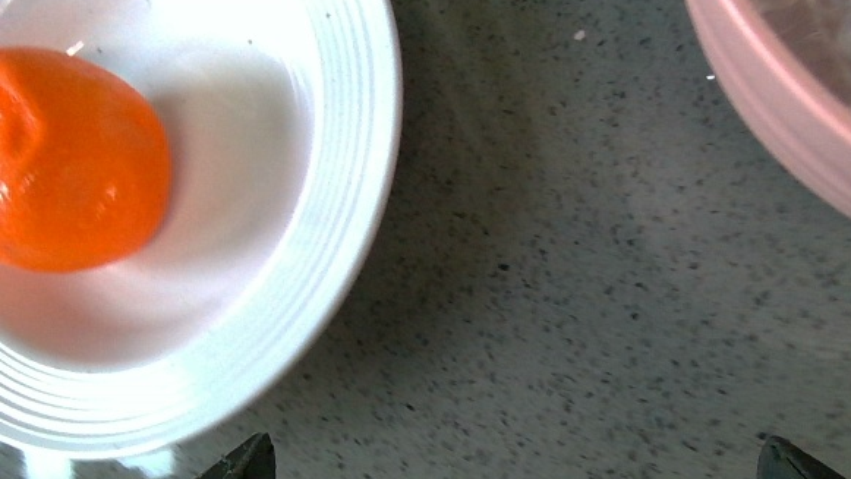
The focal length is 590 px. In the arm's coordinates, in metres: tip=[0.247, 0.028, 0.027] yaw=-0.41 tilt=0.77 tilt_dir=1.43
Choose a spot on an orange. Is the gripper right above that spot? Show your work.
Orange: pixel (82, 139)
Going straight down, the gripper lands at: (560, 451)
Gap right in the image: about -0.140 m
Gap up in the image: about 0.092 m
Image right, in the arm's axes = (cos(yaw), sin(yaw)) = (cos(-0.41), sin(-0.41)) = (0.917, -0.399)
Image up, in the arm's axes = (-sin(yaw), cos(yaw)) = (0.399, 0.917)
Move = gap right * image right + gap up * image up = -0.140 * (0.917, -0.399) + 0.092 * (0.399, 0.917) = (-0.092, 0.140) m
Target = tip + move = (0.247, 0.028) + (-0.092, 0.140) = (0.155, 0.168) m
Length of the move = sqrt((-0.092)^2 + 0.140^2) = 0.168 m
Lined up (within 0.02 m)? 0.168 >= 0.02, so no
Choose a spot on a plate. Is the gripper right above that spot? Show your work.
Plate: pixel (265, 65)
Going straight down, the gripper lands at: (560, 451)
Gap right in the image: about -0.103 m
Gap up in the image: about 0.136 m
Image right, in the arm's axes = (cos(yaw), sin(yaw)) = (cos(-0.41), sin(-0.41)) = (0.917, -0.399)
Image up, in the arm's axes = (-sin(yaw), cos(yaw)) = (0.399, 0.917)
Move = gap right * image right + gap up * image up = -0.103 * (0.917, -0.399) + 0.136 * (0.399, 0.917) = (-0.040, 0.166) m
Target = tip + move = (0.247, 0.028) + (-0.040, 0.166) = (0.207, 0.194) m
Length of the move = sqrt((-0.040)^2 + 0.166^2) = 0.171 m
Lined up (within 0.02 m)? 0.171 >= 0.02, so no
